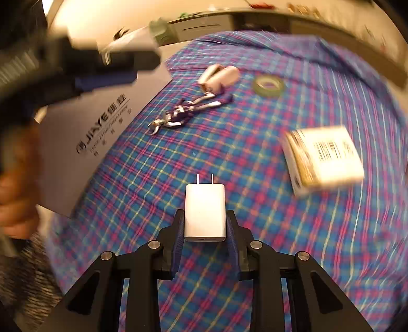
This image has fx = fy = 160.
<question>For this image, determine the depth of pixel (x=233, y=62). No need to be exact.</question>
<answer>~25 cm</answer>
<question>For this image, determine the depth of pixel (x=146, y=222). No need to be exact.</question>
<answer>~15 cm</answer>
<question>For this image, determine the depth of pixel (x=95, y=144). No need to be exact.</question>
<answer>~19 cm</answer>
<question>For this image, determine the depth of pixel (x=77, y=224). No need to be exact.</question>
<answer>~17 cm</answer>
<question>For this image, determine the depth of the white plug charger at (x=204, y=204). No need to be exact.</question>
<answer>~11 cm</answer>
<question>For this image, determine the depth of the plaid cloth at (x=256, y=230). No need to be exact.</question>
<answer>~12 cm</answer>
